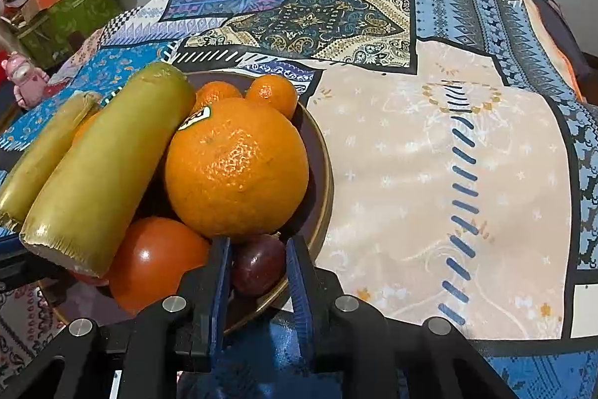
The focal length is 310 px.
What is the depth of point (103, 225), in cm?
9.6
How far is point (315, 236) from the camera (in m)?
0.13
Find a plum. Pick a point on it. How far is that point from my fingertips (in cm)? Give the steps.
Where the fingertips would meet: pixel (257, 257), depth ≈ 12.9 cm
Plum: pixel (259, 266), depth ≈ 12.0 cm
Forward = object depth - fingertip depth = 12.0 - 12.9 = -0.9 cm
Right of the fingertips ≈ 0.1 cm
Down from the fingertips ≈ 0.1 cm
Straight-line distance = √(forward² + right² + down²) = √((-0.9)² + 0.1² + 0.1²) = 0.9 cm
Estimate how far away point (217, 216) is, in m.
0.12
